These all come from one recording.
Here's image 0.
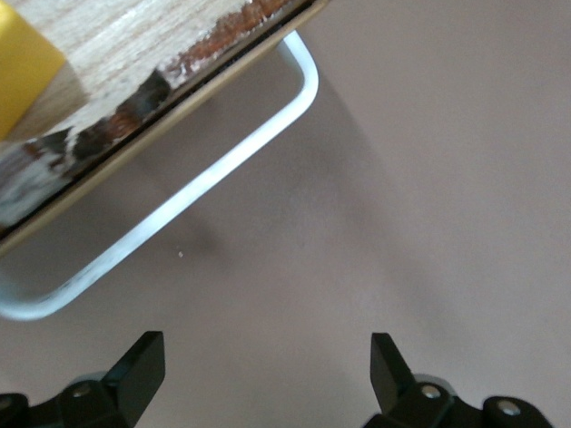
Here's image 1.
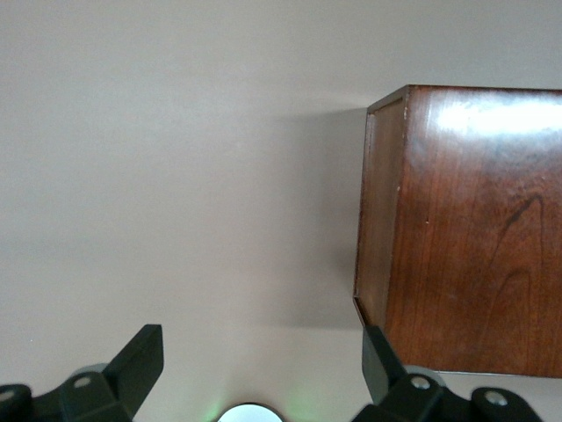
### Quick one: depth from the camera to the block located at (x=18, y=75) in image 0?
About 135 millimetres.

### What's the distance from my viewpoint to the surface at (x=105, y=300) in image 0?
About 282 millimetres.

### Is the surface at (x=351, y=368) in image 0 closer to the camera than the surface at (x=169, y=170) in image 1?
Yes.

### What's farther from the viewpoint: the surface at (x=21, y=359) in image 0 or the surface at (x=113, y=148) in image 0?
The surface at (x=21, y=359) in image 0.

